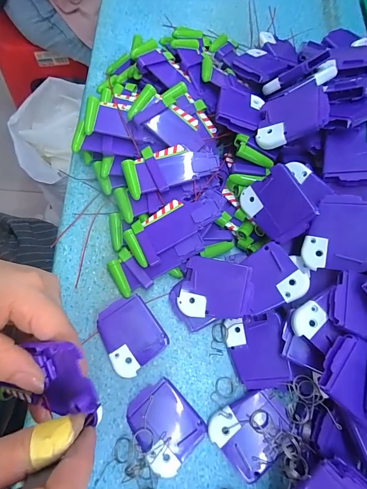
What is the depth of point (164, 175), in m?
0.28
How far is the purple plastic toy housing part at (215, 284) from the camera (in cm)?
25.6
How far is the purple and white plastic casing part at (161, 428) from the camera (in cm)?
24.4
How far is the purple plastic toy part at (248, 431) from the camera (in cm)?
23.9
